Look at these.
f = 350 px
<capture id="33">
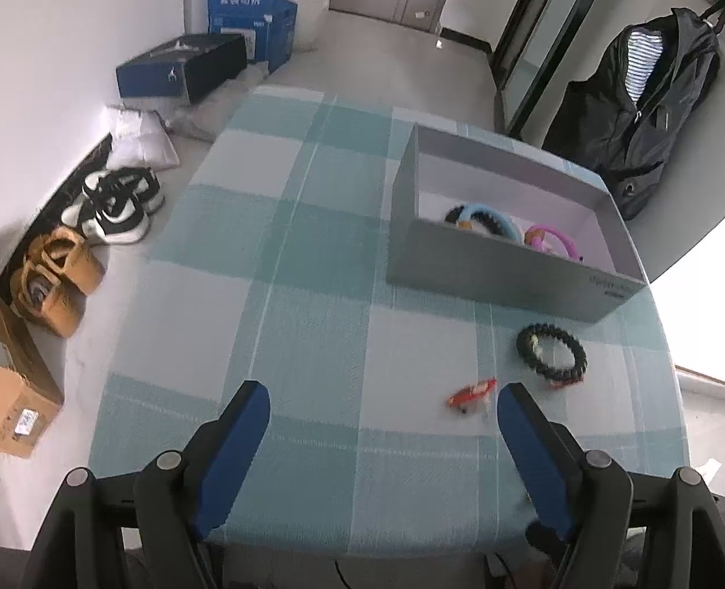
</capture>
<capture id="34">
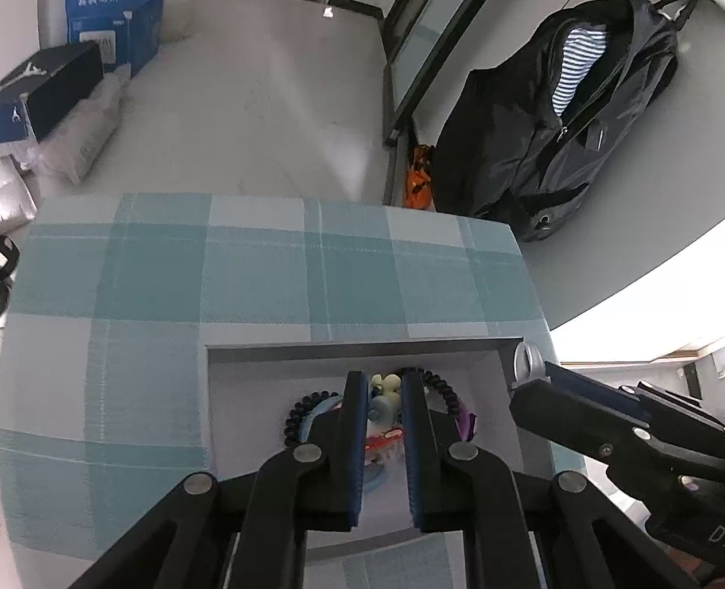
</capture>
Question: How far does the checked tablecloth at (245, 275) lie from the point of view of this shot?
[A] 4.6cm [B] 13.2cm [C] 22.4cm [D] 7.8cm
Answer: C

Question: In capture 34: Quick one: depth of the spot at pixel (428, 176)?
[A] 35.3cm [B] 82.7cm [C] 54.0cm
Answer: B

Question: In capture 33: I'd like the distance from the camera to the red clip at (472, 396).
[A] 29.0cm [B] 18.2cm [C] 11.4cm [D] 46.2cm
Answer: B

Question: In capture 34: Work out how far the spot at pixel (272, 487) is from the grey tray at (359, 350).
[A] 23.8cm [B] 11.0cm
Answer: B

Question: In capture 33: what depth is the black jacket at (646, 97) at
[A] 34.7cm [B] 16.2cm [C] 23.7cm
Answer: A

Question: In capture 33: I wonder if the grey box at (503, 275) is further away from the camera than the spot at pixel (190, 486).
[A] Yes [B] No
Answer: A

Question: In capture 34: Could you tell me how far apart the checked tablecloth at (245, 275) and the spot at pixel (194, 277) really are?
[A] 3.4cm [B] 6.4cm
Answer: A

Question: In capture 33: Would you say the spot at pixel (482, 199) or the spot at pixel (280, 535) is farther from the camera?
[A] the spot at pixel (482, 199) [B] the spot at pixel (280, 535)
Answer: A

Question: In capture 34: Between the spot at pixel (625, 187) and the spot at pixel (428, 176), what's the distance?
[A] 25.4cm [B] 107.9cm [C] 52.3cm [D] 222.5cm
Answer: C

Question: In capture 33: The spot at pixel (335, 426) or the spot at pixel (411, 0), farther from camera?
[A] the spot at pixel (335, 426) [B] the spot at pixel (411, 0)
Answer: B

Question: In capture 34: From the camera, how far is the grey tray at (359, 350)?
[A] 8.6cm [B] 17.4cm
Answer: B

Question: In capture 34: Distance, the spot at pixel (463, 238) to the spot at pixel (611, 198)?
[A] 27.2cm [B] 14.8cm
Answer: A

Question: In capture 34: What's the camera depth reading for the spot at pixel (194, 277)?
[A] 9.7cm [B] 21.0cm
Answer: B

